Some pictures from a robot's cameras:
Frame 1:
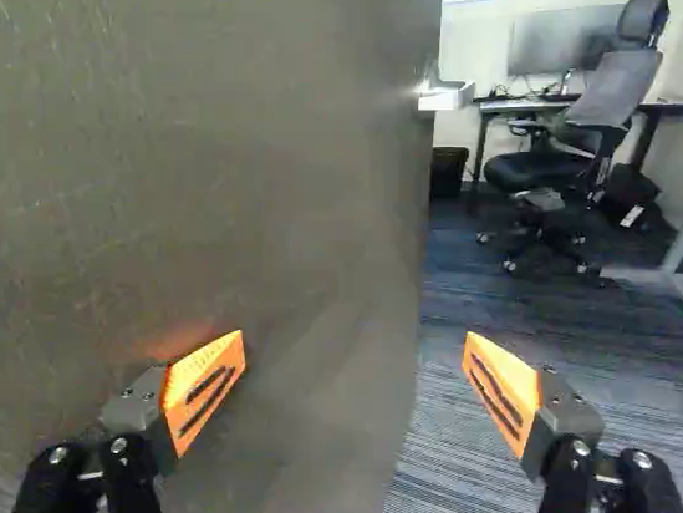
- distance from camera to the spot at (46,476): 0.09 m
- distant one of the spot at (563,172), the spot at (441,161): the spot at (441,161)
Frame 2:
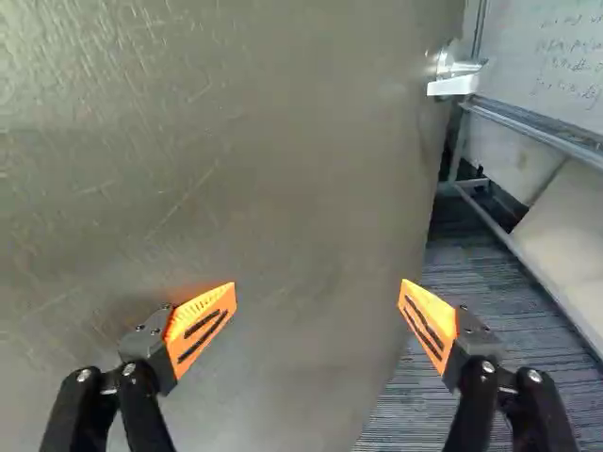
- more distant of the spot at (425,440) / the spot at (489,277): the spot at (489,277)
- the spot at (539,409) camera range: 0.08 m
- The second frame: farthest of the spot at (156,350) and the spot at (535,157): the spot at (535,157)
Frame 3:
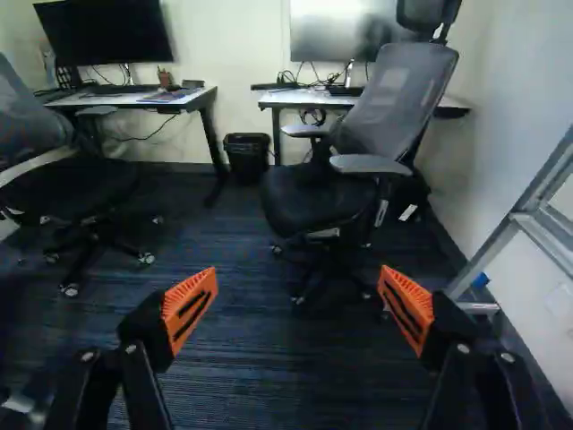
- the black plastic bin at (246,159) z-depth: 1.79 m
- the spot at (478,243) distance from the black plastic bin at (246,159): 1.67 m
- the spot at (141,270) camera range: 1.24 m
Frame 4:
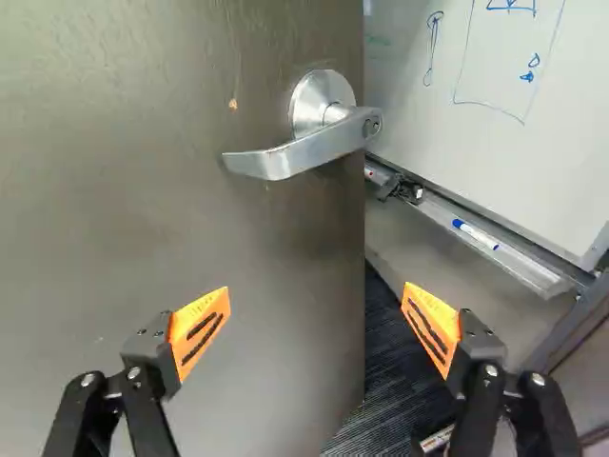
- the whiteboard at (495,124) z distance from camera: 0.46 m
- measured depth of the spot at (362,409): 0.85 m
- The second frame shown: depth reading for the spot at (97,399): 0.10 m
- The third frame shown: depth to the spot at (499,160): 1.04 m
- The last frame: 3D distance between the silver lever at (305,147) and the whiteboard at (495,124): 0.52 m
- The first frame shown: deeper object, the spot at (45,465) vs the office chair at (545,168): the office chair at (545,168)
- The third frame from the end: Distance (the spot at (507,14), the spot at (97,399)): 1.75 m
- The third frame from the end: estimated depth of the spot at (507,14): 0.99 m
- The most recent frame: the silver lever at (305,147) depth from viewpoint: 0.16 m
